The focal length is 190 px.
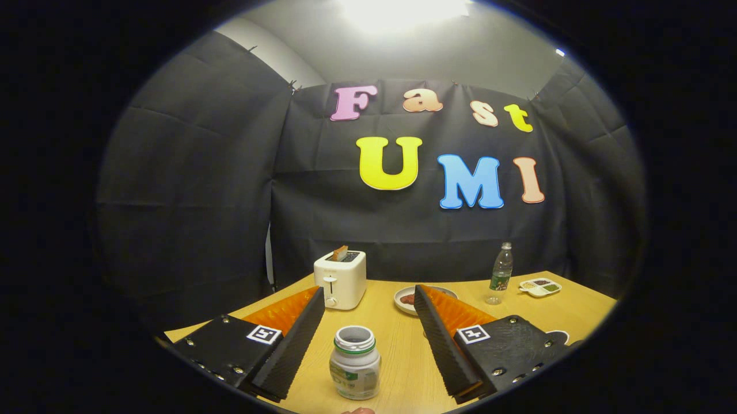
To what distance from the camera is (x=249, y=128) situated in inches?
26.04

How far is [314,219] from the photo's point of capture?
821 mm

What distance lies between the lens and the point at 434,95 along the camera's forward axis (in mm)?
843

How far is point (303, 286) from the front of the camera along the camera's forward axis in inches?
22.93

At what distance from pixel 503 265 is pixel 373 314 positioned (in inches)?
15.62

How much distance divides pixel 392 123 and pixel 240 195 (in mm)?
814

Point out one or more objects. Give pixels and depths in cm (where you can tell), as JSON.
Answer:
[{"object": "plate", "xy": [398, 302], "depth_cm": 46.5}, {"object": "wooden table", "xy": [397, 345], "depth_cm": 30.7}, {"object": "clear water bottle", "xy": [500, 273]}, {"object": "small white bottle", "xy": [354, 362]}, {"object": "white toaster", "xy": [340, 279], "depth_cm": 44.6}, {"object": "small divided dish", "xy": [540, 286]}]

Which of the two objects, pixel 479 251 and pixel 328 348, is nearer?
pixel 328 348

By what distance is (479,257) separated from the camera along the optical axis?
738mm

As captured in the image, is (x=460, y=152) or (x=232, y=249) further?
(x=460, y=152)

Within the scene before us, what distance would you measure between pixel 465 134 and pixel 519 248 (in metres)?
0.707

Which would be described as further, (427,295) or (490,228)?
(490,228)

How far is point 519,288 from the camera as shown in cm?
47.3

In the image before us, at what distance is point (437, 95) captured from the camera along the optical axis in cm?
83.4

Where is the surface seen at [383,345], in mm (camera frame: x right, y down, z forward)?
(19, 322, 308)

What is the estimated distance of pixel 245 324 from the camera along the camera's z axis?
0.065 meters

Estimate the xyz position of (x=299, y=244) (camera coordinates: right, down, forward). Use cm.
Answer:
(-35.3, 16.2, 82.6)

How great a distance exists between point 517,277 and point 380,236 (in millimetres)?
642
